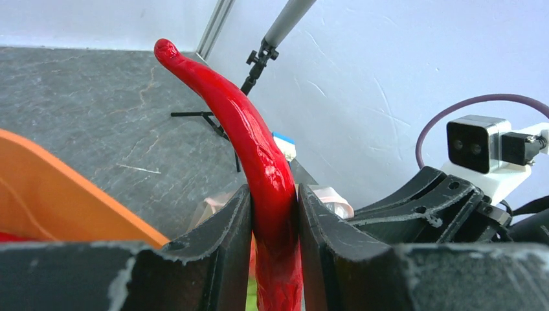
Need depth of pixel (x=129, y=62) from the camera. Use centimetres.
62.9 cm.
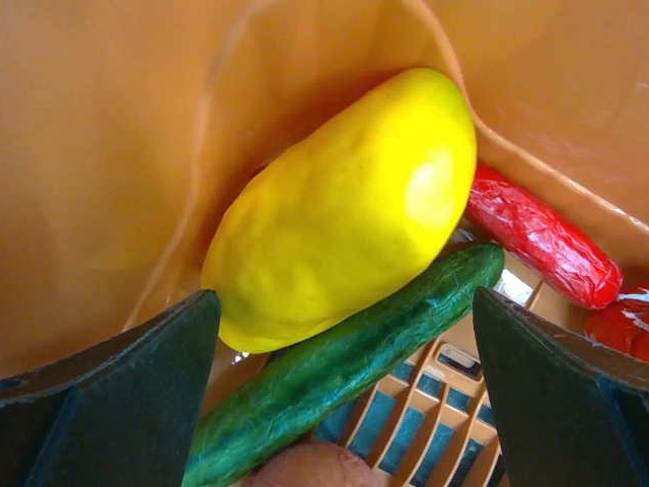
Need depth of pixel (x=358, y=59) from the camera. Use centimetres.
11.8 cm.
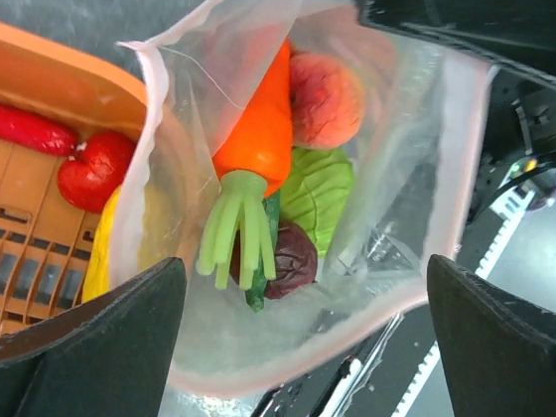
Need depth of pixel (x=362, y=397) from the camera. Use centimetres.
40.8 cm.
